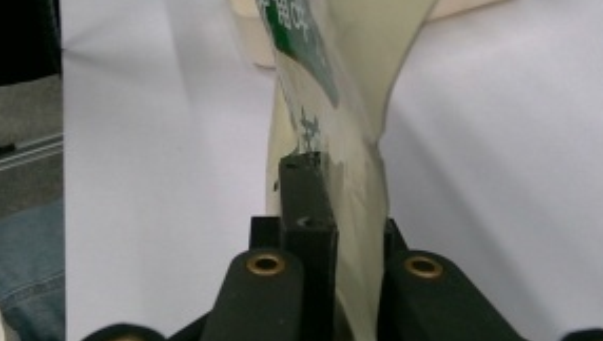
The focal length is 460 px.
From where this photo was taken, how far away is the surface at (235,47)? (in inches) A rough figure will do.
14 in.

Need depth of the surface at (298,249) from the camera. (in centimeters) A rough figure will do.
8 cm.

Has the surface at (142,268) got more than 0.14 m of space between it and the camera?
Yes.

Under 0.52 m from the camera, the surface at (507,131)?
Yes.

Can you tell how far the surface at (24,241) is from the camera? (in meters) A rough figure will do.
0.39 m.

